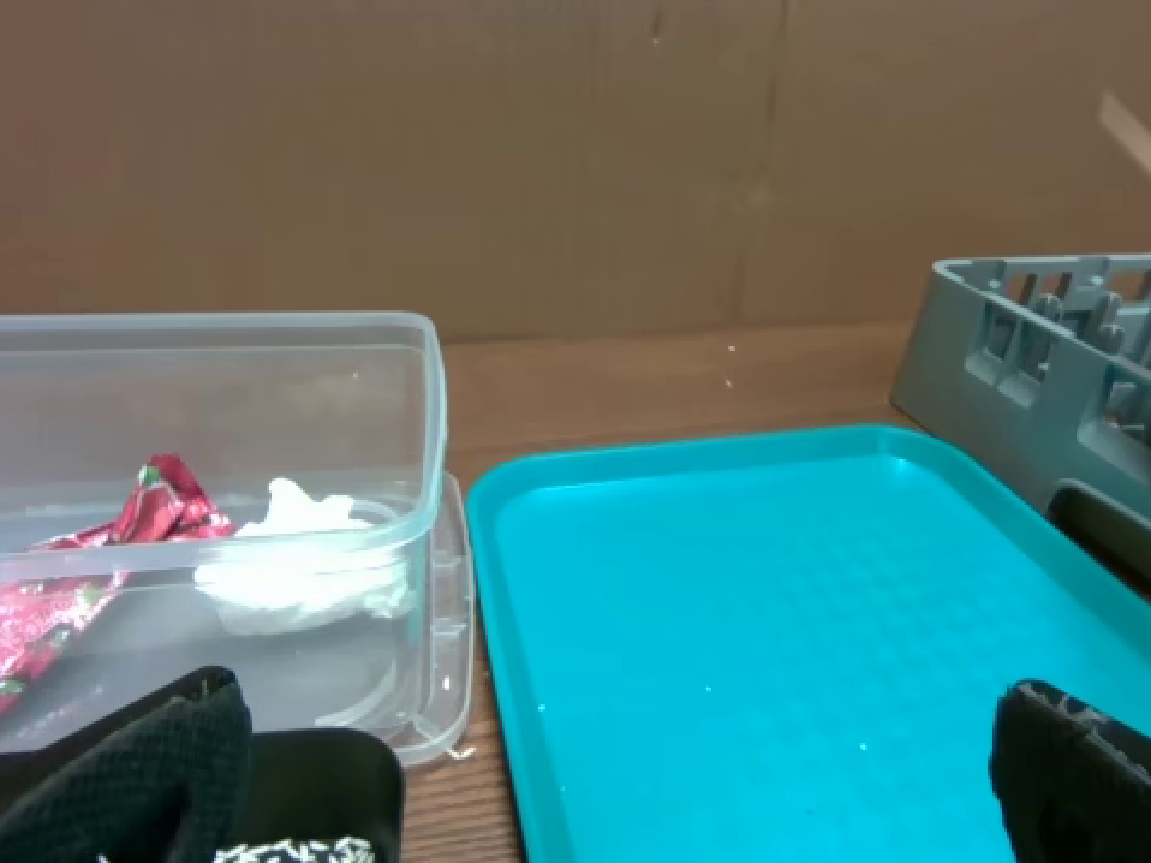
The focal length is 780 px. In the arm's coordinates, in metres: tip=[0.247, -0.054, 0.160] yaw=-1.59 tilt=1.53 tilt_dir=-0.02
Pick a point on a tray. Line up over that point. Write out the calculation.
Tray: at (779, 599)
Going straight down, the gripper lands: below the image
Error right in the image ≈ 0.087 m
Error up in the image ≈ 0.225 m
Image right, in the arm's axes = (cos(yaw), sin(yaw)) = (cos(-1.59), sin(-1.59)) = (-0.019, -1.000)
Image up, in the arm's axes = (-sin(yaw), cos(yaw)) = (1.000, -0.019)
Move = error right * image right + error up * image up = 0.087 * (-0.019, -1.000) + 0.225 * (1.000, -0.019) = (0.223, -0.091) m
New position = tip + move = (0.247, -0.054) + (0.223, -0.091) = (0.470, -0.145) m
Length of the move = sqrt(0.223^2 + (-0.091)^2) = 0.241 m
Already lined up (within 0.02 m)? 0.241 >= 0.02, so no
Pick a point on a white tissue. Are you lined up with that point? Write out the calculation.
White tissue: at (277, 592)
Going straight down, the gripper lands: below the image
Error right in the image ≈ -0.100 m
Error up in the image ≈ 0.120 m
Image right, in the arm's axes = (cos(yaw), sin(yaw)) = (cos(-1.59), sin(-1.59)) = (-0.019, -1.000)
Image up, in the arm's axes = (-sin(yaw), cos(yaw)) = (1.000, -0.019)
Move = error right * image right + error up * image up = -0.100 * (-0.019, -1.000) + 0.120 * (1.000, -0.019) = (0.122, 0.098) m
New position = tip + move = (0.247, -0.054) + (0.122, 0.098) = (0.369, 0.044) m
Length of the move = sqrt(0.122^2 + 0.098^2) = 0.156 m
Lined up (within 0.02 m)? 0.156 >= 0.02, so no
